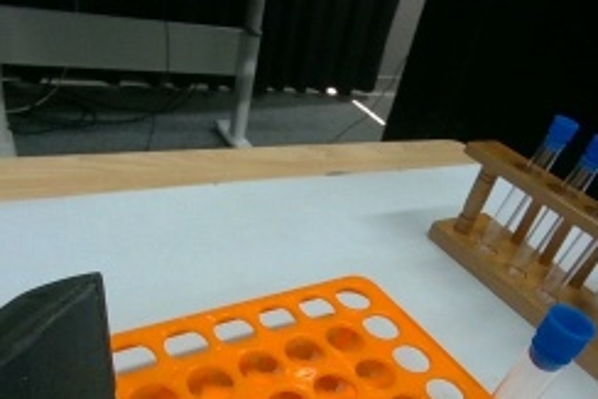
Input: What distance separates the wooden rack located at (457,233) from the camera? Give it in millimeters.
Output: 426
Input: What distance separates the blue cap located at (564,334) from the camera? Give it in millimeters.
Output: 171
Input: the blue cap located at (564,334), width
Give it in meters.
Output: 0.014
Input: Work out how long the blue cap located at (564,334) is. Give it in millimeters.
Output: 22
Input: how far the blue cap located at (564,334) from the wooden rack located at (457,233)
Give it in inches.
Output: 10.3
